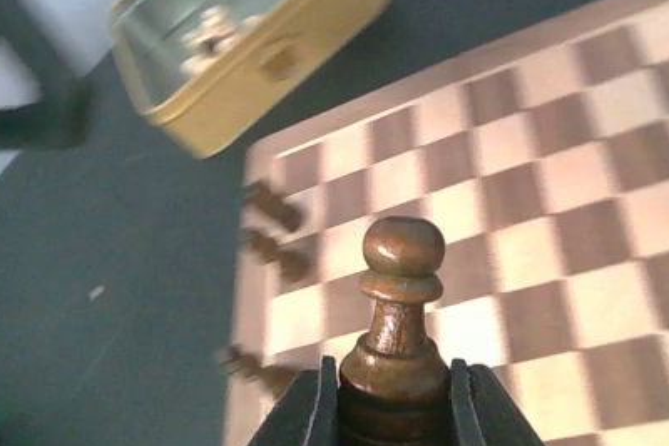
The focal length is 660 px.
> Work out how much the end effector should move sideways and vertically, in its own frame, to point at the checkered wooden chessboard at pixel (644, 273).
In the tool frame, pointing the fingers straight at the checkered wooden chessboard at pixel (644, 273) calls for a shift of 10.0 cm to the right and 7.3 cm down.
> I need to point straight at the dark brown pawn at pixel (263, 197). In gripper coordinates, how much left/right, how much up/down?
To center the dark brown pawn at pixel (263, 197) on the tool axis, the gripper moves 6.3 cm to the left and 8.6 cm down.
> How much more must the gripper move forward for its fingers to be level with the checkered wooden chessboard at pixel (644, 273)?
About 14.1 cm, forward only.
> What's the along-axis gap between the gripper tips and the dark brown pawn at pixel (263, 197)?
The dark brown pawn at pixel (263, 197) is 22.3 cm ahead.
